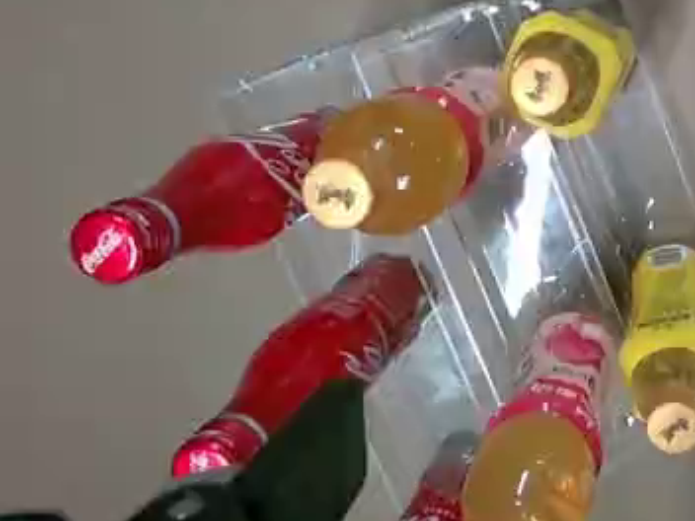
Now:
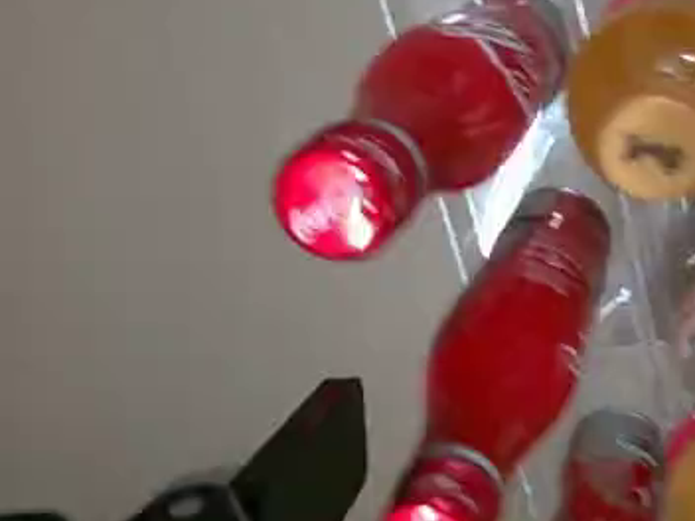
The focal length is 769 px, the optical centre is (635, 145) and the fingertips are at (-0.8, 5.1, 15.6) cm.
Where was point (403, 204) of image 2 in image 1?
[155, 248]
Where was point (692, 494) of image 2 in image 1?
[482, 470]
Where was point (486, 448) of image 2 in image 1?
[258, 415]
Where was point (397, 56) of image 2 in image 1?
[185, 160]
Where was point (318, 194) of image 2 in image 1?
[96, 241]
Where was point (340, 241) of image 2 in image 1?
[111, 270]
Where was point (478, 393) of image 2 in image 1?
[266, 382]
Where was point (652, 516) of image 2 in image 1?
[462, 496]
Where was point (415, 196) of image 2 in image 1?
[172, 245]
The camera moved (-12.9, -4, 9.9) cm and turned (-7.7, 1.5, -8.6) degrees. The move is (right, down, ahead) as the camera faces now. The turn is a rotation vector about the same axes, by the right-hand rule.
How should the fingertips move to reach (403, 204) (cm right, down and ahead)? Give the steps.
Match in image 1: (155, 248)
Lens distortion: small
Without the rotation = (155, 248) rotated by (7.7, -1.5, 8.6) degrees = (126, 70)
Disparity in x = 126 − 403 = -277 px
Pixels from centre = 126 − 635 = -509 px
Depth = (focal length × move right − pixels from centre × move ahead) ÷ disparity = (769 × (-12.9) − (-509) × 9.9) ÷ (-277) = (-9920.1 − (-5039.1)) ÷ (-277) = -4881 ÷ (-277) = 17.6 cm
Right of the camera = (x − centre x) × depth ÷ focal length = (403 − 635) × 17.6 ÷ 769 = -5.3 cm
Down from the camera = (y − centre y) × depth ÷ focal length = (204 − 145) × 17.6 ÷ 769 = 1.4 cm
Offset = (right, down, depth) − fingertips = (-5.3, 1.4, 17.6) − (-0.8, 5.1, 15.6) = (-4.5, -3.7, 2.0) cm
Between the fingers? no
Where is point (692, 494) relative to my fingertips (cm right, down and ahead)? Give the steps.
Match in image 1: (482, 470)
Lens distortion: small
Without the rotation = (482, 470) rotated by (7.7, -1.5, 8.6) degrees = (430, 330)
Disparity in x = 430 − 692 = -262 px
Pixels from centre = 430 − 635 = -205 px
Depth = (focal length × move right − pixels from centre × move ahead) ÷ disparity = (769 × (-12.9) − (-205) × 9.9) ÷ (-262) = (-9920.1 − (-2029.5)) ÷ (-262) = -7890.6 ÷ (-262) = 30.1 cm
Right of the camera = (x − centre x) × depth ÷ focal length = (692 − 635) × 30.1 ÷ 769 = 2.2 cm
Down from the camera = (y − centre y) × depth ÷ focal length = (494 − 145) × 30.1 ÷ 769 = 13.7 cm
Offset = (right, down, depth) − fingertips = (2.2, 13.7, 30.1) − (-0.8, 5.1, 15.6) = (3.0, 8.6, 14.5) cm
Between the fingers? no
